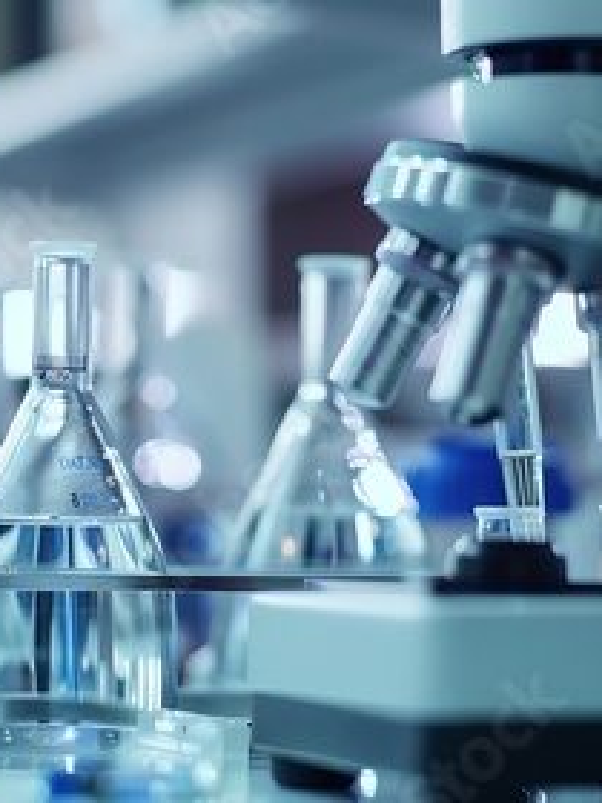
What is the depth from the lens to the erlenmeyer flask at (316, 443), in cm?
127.9
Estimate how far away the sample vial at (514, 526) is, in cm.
100.8
